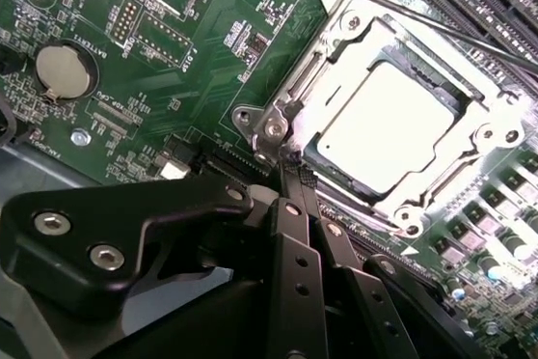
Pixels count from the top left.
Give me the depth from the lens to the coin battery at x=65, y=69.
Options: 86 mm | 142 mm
142 mm
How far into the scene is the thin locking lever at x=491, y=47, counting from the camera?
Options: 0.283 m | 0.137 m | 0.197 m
0.137 m
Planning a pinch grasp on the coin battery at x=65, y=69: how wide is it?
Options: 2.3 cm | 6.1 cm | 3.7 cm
2.3 cm
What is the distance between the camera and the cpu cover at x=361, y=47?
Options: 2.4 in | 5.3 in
5.3 in
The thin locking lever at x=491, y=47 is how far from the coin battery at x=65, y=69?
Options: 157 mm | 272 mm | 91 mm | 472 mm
157 mm
